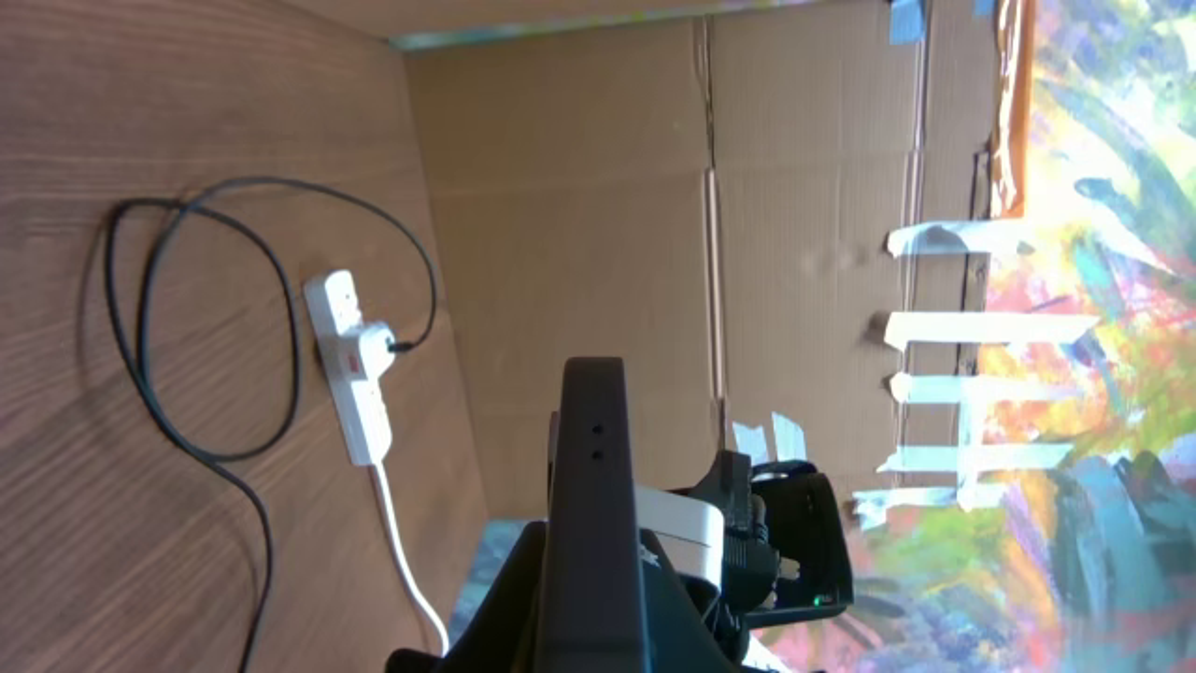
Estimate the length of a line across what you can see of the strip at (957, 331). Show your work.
True span ≈ 31.7 cm
Edges: (886, 331), (1084, 331)
Apparent span = 1084 − 886 = 198 px
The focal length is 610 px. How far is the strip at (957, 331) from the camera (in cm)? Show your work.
Depth = focal length × true span / apparent span = 610 × 31.7 / 198 = 97.7 cm
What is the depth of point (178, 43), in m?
0.444
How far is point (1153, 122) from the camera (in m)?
0.860
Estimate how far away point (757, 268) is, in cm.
95.5
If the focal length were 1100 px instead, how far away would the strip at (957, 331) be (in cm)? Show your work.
Depth = focal length × true span / apparent span = 1100 × 31.7 / 198 = 176.1 cm
